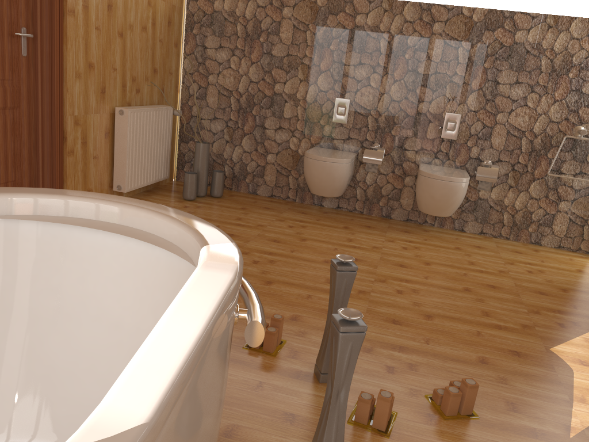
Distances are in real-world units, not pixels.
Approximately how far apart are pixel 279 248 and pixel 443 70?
1.96 m

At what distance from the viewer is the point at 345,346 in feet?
4.39

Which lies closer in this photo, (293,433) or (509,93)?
(293,433)

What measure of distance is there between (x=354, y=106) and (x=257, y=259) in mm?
1782

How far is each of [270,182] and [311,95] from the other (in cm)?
83

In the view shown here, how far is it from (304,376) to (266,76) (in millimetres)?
2982

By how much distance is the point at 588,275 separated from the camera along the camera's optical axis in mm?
3507

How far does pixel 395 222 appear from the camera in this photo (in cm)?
425

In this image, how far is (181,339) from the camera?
81cm

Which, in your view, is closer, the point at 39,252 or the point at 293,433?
the point at 39,252

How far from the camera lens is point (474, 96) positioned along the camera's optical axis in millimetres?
3927

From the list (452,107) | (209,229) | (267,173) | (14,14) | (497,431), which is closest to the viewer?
(209,229)

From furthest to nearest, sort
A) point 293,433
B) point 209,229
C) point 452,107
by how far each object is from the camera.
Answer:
1. point 452,107
2. point 293,433
3. point 209,229

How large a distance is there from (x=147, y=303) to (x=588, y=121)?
369 cm

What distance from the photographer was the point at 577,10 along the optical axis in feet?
11.9

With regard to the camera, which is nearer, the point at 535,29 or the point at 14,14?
the point at 14,14

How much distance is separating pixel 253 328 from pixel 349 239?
104 inches

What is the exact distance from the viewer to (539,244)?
4.07 m

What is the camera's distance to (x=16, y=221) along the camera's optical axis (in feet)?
4.25

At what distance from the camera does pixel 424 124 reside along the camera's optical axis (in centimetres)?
406

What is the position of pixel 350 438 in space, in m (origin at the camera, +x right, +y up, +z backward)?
(0.17, -0.68, -1.60)

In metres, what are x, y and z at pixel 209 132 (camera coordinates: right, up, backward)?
(-0.75, 0.79, -4.51)

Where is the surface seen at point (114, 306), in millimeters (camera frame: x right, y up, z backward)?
(-474, -225, -1341)
